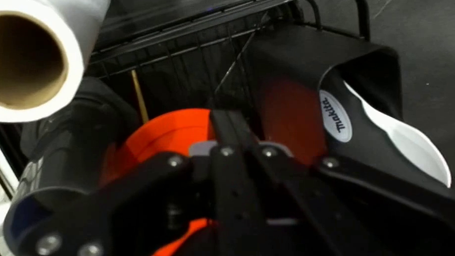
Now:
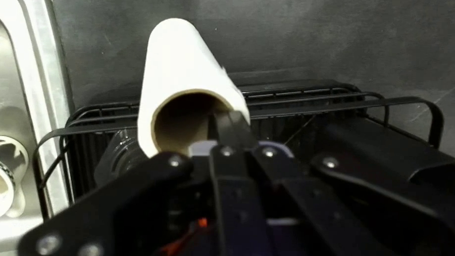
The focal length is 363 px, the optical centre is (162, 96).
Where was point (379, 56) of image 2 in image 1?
out of view
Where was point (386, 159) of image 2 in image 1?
[302, 66]
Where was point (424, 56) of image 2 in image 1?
out of view
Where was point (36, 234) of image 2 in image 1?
on the gripper
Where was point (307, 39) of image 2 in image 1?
out of view
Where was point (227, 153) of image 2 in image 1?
on the gripper
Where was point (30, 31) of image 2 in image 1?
out of view
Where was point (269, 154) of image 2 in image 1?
on the gripper
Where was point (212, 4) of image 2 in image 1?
out of view
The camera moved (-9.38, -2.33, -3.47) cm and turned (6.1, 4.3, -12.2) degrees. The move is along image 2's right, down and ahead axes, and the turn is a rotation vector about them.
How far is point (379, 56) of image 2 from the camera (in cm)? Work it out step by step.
Match in image 1: out of view, so can't triangulate
Depth by eye ≈ 38.5 cm
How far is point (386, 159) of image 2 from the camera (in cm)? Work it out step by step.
Match in image 1: (302, 66)
Lens distortion: small
Corrected for the turn = (302, 66) rotated by (-6.1, -4.3, 12.2) degrees = (271, 131)
Disparity in x = 271 - 386 = -115 px
Pixels from centre = 271 - 162 = 109 px
Depth = (focal length · move right - pixels from centre · move ahead) / disparity = (363 · (-9.38) - 109 · (-3.47)) / (-115) = (-3404.94 - (-378.23)) / (-115) = -3026.71 / (-115) = 26.3 cm
